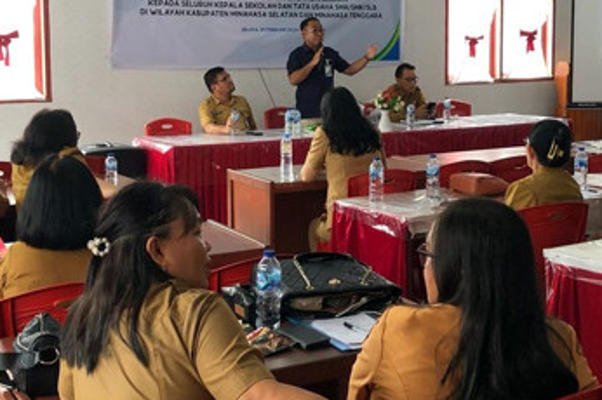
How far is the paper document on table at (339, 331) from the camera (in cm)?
264.1
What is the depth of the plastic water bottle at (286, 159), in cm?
586.7
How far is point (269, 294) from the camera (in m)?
2.786
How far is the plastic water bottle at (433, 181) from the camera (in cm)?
479.7
